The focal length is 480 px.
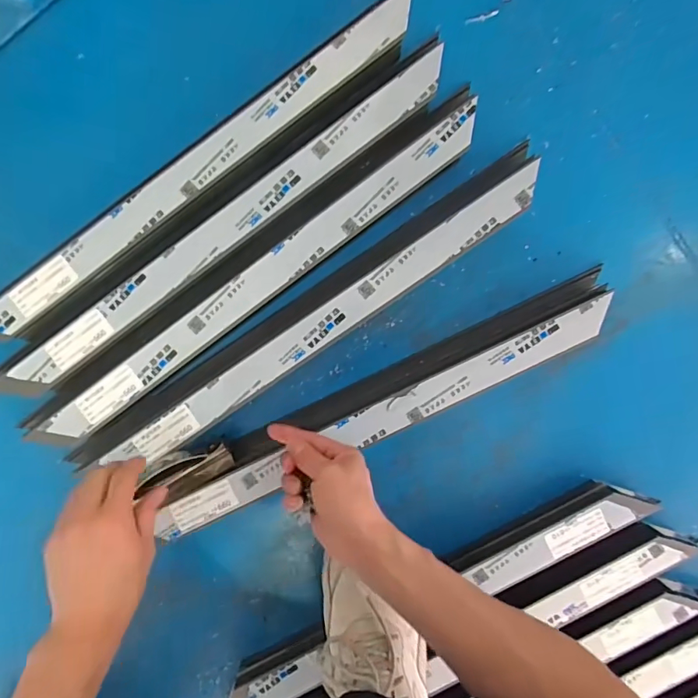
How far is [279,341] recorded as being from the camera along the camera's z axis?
1.699 feet

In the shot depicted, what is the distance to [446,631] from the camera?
389 mm

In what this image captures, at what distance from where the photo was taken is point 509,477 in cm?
58.8

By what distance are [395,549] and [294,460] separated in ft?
0.419

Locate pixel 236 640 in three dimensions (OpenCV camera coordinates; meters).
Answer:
(-0.135, 0.350, 0.577)

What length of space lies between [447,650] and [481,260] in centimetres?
39.5

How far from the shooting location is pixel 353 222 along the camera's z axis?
20.13 inches

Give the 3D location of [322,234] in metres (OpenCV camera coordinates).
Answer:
(-0.028, -0.121, 0.510)

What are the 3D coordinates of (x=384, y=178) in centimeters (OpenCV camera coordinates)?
(3.7, -18.0, 50.8)

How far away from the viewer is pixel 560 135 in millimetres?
554

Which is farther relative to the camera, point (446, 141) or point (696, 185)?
point (696, 185)

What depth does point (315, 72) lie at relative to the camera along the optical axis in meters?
0.501

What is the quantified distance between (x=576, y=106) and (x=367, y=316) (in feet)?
1.129

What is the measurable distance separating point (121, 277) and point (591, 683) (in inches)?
21.60

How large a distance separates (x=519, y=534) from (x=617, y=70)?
556mm

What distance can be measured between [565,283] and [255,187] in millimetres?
367

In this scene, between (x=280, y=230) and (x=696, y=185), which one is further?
(x=696, y=185)

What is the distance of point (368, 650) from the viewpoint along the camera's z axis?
0.459m

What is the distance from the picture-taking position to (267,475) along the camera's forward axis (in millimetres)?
523

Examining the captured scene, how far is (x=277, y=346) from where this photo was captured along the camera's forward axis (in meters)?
0.518
